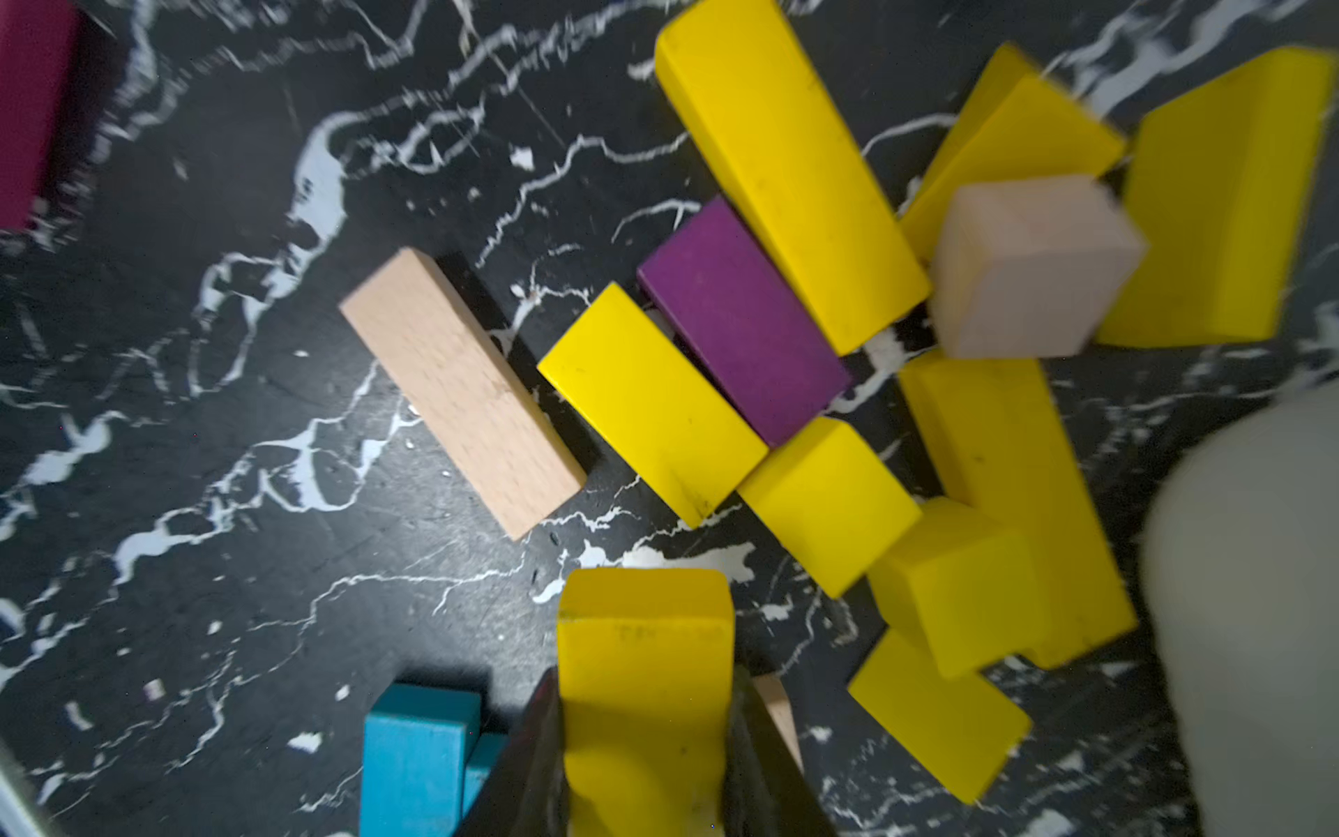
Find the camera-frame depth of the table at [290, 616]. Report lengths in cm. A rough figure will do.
14

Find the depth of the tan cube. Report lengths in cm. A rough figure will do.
10

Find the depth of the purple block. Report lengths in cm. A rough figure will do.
12

